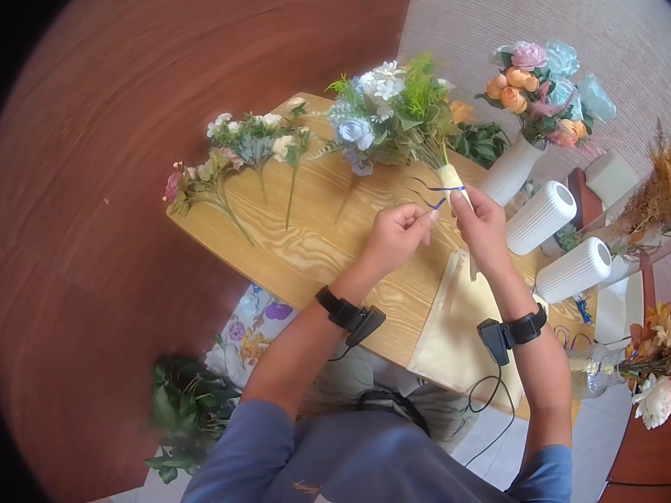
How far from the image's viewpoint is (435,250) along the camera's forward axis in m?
0.516

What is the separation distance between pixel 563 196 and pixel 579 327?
0.379 meters

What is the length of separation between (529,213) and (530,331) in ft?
1.028

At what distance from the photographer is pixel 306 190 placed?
0.585 meters

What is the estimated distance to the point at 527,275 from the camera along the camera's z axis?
0.498 meters

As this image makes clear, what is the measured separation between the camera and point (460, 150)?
1.161 m

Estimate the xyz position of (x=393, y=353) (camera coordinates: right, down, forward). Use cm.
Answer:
(10.2, 18.3, 43.1)

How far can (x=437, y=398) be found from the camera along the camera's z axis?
1.765ft

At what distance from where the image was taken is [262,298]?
1190 mm

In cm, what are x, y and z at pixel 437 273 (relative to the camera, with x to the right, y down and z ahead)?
(20.8, 4.5, 49.9)

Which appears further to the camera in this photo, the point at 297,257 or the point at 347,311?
the point at 297,257

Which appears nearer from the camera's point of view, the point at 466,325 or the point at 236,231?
the point at 466,325

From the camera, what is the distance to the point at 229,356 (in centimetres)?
105.9

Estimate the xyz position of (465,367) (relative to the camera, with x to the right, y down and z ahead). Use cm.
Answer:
(24.0, 21.9, 40.4)

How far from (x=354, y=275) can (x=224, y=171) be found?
44.0 cm

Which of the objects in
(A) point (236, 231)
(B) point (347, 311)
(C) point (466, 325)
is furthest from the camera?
(A) point (236, 231)

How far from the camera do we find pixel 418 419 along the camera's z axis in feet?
1.587

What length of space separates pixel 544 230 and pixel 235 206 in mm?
693

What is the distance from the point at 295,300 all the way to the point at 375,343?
0.546 feet

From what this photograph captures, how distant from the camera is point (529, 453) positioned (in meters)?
0.180

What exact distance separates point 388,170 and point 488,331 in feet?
1.515

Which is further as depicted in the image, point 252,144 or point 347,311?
point 252,144

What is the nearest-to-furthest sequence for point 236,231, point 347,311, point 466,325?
point 347,311 → point 466,325 → point 236,231
